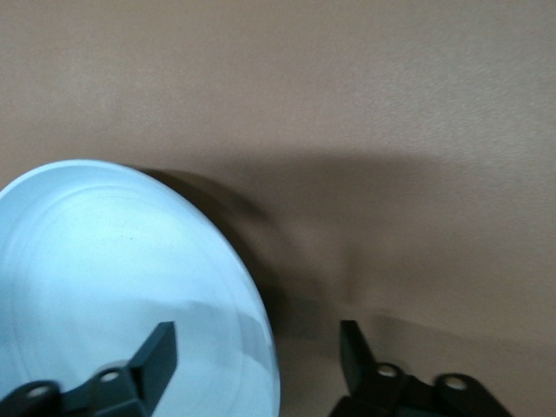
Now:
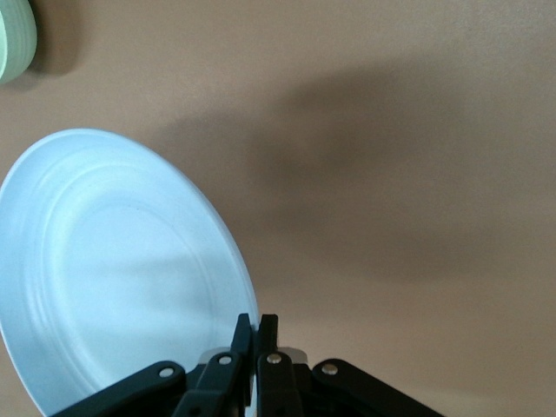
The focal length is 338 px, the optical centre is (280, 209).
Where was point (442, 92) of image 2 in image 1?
[54, 25]
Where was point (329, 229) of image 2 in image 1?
out of view
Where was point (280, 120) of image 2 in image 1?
out of view
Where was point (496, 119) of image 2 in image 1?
[104, 82]
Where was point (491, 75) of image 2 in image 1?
[102, 18]
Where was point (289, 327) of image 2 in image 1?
out of view
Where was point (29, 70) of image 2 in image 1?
out of view
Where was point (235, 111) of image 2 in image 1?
out of view
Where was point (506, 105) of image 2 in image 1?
[116, 66]
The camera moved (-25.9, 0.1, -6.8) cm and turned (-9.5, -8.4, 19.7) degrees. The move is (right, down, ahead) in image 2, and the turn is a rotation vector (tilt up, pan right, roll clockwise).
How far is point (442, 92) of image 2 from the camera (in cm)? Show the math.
In image 1: (54, 25)
Lens distortion: small
Without the rotation = (54, 25) rotated by (9.5, 8.4, -19.7) degrees = (48, 51)
Disparity in x = 48 − 442 = -394 px
Pixels from centre = 48 − 280 = -232 px
Depth = (focal length × move right − pixels from centre × move ahead) / disparity = (338 × (-25.9) − (-232) × (-6.8)) / (-394) = (-8754.2 − 1577.6) / (-394) = -10331.8 / (-394) = 26.2 cm
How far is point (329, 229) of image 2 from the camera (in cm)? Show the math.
In image 1: out of view, so can't triangulate
Estimated depth ≈ 34.0 cm
